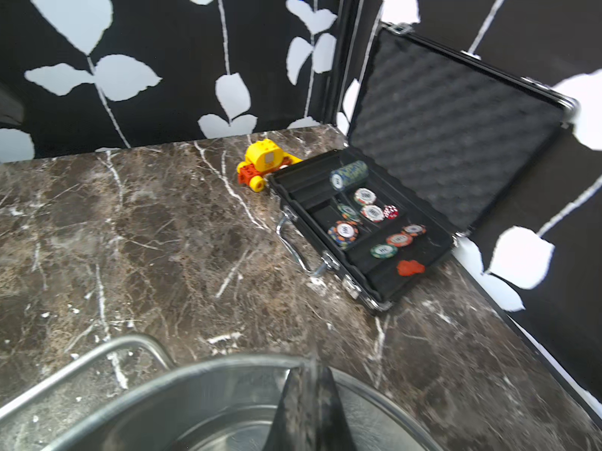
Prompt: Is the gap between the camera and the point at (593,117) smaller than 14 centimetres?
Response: nope

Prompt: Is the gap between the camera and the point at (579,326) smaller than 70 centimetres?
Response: yep

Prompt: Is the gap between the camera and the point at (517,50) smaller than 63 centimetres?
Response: yep

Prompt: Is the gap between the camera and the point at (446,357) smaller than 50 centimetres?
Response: yep

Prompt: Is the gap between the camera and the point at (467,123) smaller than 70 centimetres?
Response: yep

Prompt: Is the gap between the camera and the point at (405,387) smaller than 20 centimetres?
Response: nope

